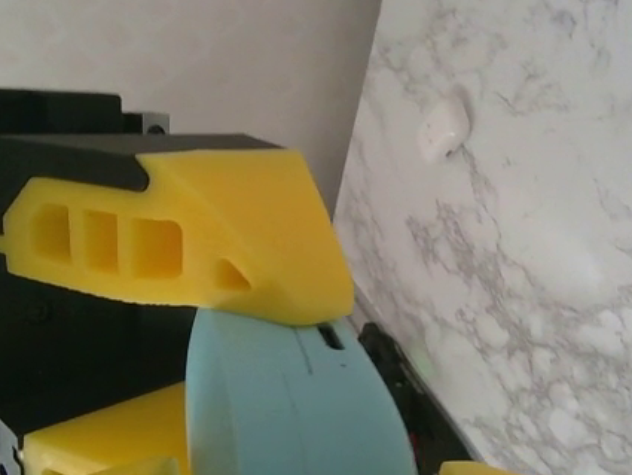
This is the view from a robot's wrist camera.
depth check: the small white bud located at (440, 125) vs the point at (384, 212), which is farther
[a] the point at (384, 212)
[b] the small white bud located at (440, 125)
a
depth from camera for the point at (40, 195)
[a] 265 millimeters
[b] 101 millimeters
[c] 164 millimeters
b
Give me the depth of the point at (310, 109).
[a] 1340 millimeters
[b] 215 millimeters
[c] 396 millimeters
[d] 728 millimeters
d
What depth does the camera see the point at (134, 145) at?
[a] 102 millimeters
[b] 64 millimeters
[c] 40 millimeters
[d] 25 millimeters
a
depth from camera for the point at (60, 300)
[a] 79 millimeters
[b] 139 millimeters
b
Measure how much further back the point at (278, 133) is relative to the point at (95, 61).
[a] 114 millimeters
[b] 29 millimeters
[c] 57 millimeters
a
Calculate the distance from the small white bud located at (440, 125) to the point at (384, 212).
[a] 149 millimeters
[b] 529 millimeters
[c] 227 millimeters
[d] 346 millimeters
a
